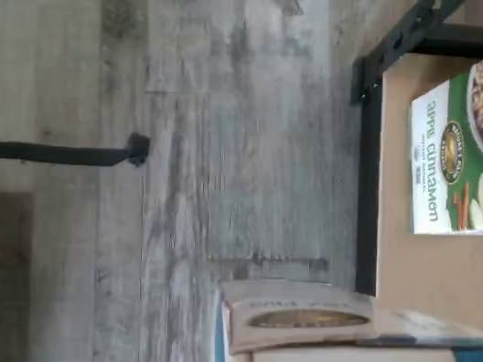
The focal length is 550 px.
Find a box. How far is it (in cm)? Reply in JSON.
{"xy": [466, 121], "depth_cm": 42.3}
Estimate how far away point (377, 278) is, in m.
0.529
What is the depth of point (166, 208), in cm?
59.0
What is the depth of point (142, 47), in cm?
59.7
